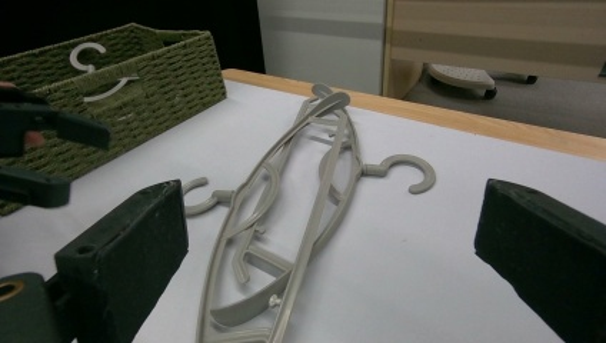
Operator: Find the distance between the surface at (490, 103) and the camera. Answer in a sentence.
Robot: Relative to the camera, the surface at (490, 103) sits at a depth of 65 inches.
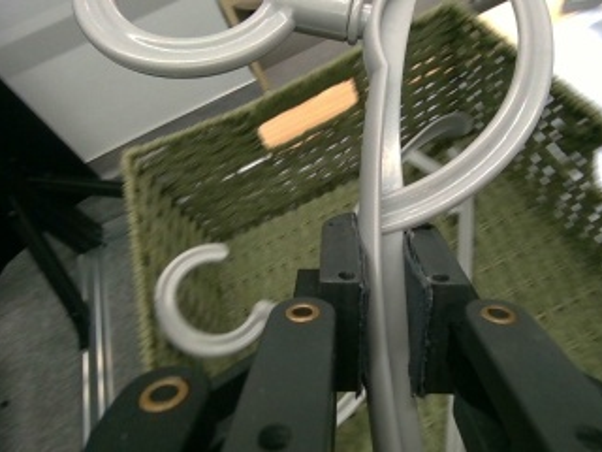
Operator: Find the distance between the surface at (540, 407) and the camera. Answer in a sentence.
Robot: Relative to the camera, the surface at (540, 407) sits at a depth of 2 inches.
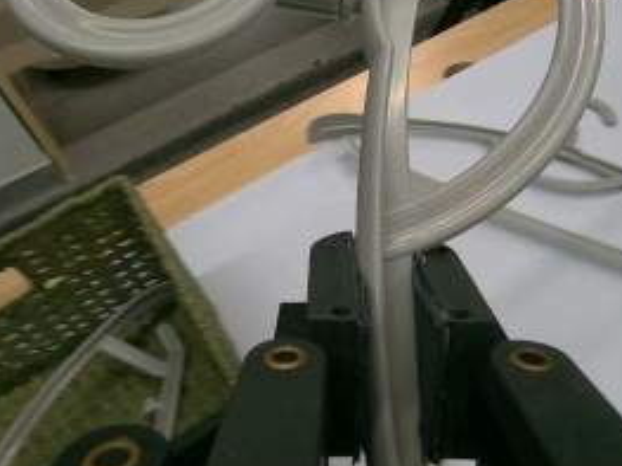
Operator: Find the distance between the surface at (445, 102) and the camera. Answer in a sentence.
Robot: Relative to the camera, the surface at (445, 102) sits at a depth of 20 inches.
